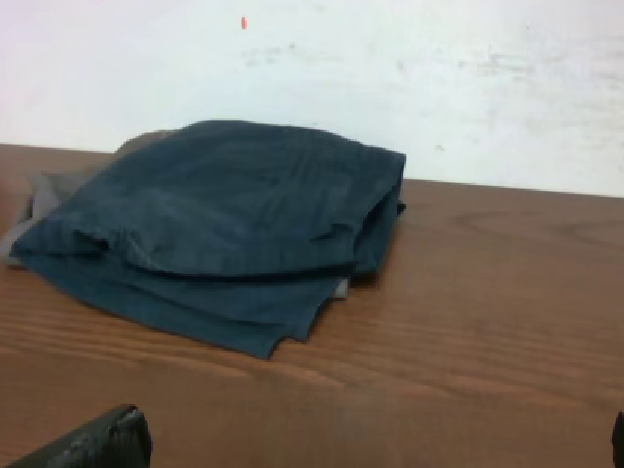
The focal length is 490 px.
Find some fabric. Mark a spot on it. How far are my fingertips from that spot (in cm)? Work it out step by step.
Where the fingertips would meet: pixel (378, 429), depth ~ 9.5 cm
Fabric: pixel (214, 237), depth ~ 38.7 cm
Ahead = object depth - fingertip depth = 38.7 - 9.5 = 29.2 cm
Right of the fingertips ~ -13.2 cm
Down from the fingertips ~ -4.8 cm
Total distance = sqrt(ahead**2 + right**2 + down**2) = sqrt(29.2**2 + (-13.2)**2 + (-4.8)**2) = 32.4 cm
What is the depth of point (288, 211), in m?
0.43
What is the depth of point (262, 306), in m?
0.36
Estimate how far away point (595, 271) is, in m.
0.46
